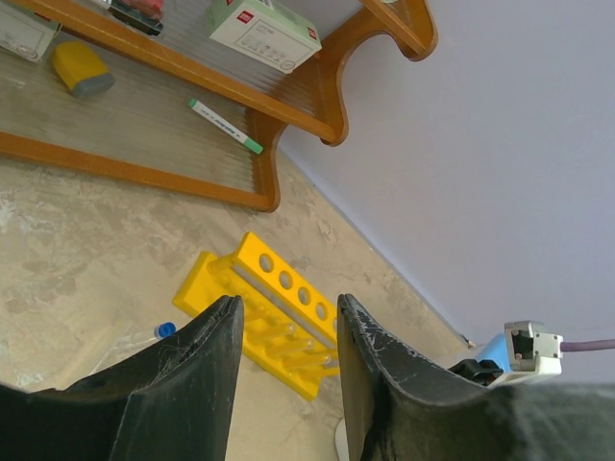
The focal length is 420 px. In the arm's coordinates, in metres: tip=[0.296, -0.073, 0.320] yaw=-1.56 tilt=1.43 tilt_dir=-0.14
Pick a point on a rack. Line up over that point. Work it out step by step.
Rack: at (130, 138)
Spot straight below the gripper: (23, 395)
Offset right in the image ≈ 0.019 m
Offset up in the image ≈ 0.283 m
Image right, in the arm's axes = (cos(yaw), sin(yaw)) = (cos(-1.56), sin(-1.56)) = (0.011, -1.000)
Image up, in the arm's axes = (-sin(yaw), cos(yaw)) = (1.000, 0.011)
Move = offset right × image right + offset up × image up = 0.019 × (0.011, -1.000) + 0.283 × (1.000, 0.011) = (0.283, -0.016) m
New position = tip + move = (0.296, -0.073) + (0.283, -0.016) = (0.579, -0.089) m
Length of the move = √(0.283² + (-0.016)²) = 0.283 m
Lined up already (within 0.02 m)? 0.283 ≥ 0.02, so no
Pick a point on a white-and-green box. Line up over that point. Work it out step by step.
White-and-green box: at (258, 26)
Spot straight below the gripper: (23, 395)
Offset right in the image ≈ 0.046 m
Offset up in the image ≈ 0.325 m
Image right, in the arm's axes = (cos(yaw), sin(yaw)) = (cos(-1.56), sin(-1.56)) = (0.011, -1.000)
Image up, in the arm's axes = (-sin(yaw), cos(yaw)) = (1.000, 0.011)
Move = offset right × image right + offset up × image up = 0.046 × (0.011, -1.000) + 0.325 × (1.000, 0.011) = (0.326, -0.042) m
New position = tip + move = (0.296, -0.073) + (0.326, -0.042) = (0.622, -0.115) m
Length of the move = √(0.326² + (-0.042)²) = 0.329 m
Lined up already (within 0.02 m)? 0.329 ≥ 0.02, so no
